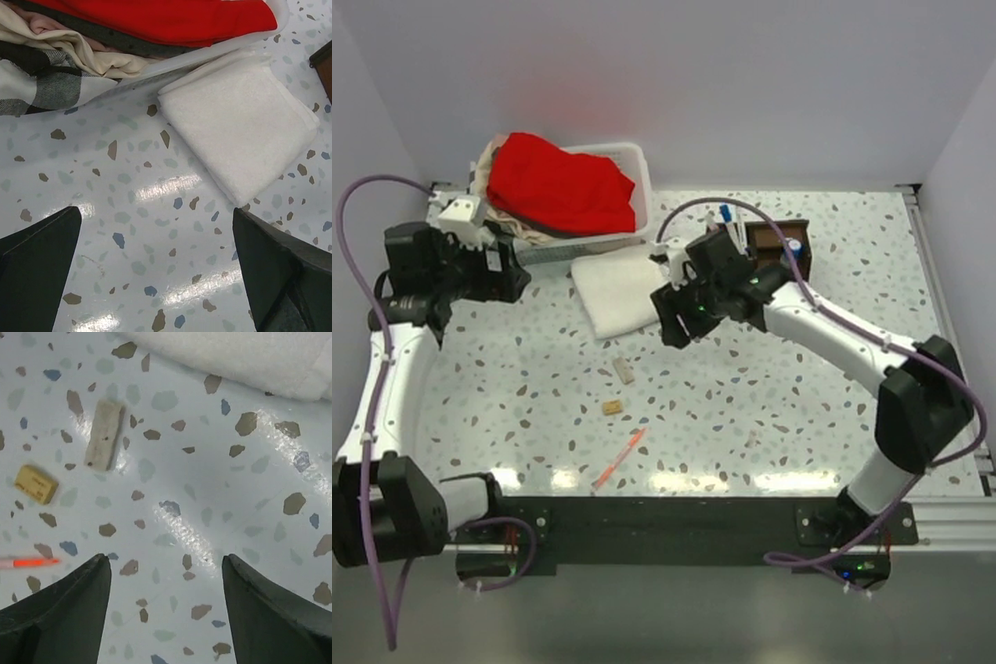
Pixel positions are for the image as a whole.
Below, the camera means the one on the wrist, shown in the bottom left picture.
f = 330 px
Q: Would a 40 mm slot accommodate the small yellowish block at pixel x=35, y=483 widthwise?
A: yes
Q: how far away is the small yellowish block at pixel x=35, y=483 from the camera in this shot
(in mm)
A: 282 mm
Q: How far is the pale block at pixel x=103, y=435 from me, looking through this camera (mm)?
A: 262 mm
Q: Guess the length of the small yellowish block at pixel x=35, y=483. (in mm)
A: 36 mm
